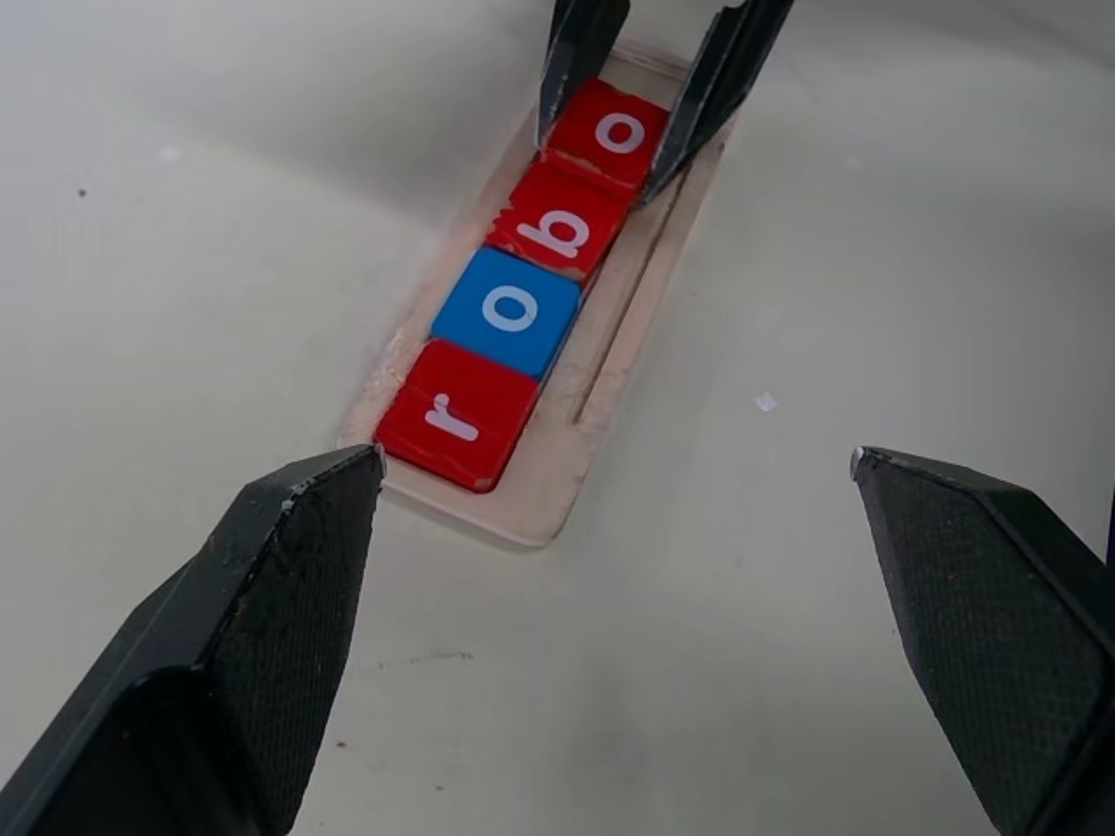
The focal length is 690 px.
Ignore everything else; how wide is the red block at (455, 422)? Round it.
My estimate is 3 centimeters.
